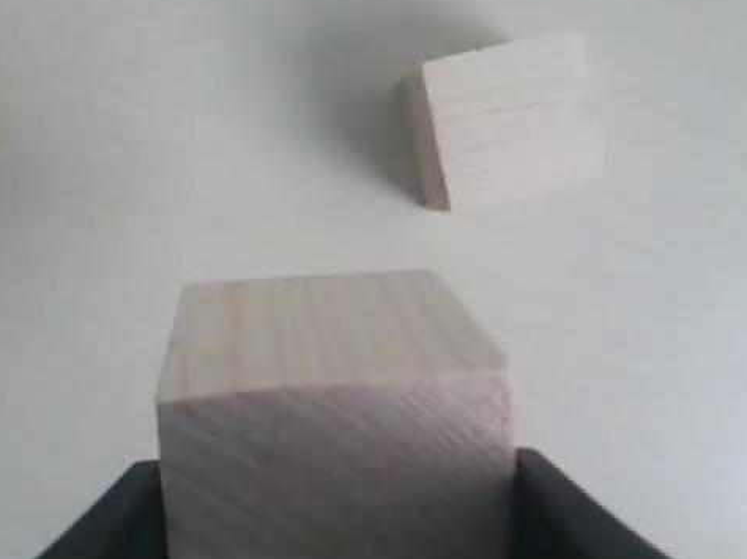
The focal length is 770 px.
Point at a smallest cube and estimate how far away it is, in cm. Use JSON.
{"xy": [503, 122], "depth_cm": 18.9}
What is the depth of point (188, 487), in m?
0.10
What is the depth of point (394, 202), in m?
0.23
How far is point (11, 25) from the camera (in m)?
0.22
